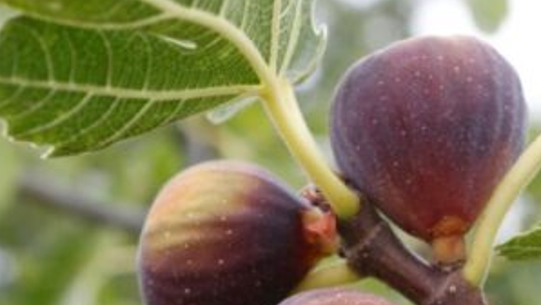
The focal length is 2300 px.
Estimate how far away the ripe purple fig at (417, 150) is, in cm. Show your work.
Edge pixels: (441, 35), (441, 262)
Actual span ~ 4.3 cm
Span in pixels = 262 - 35 = 227 px
Distance from the camera = focal length * actual span / span in pixels = 2300 * 4.3 / 227 = 43.6 cm
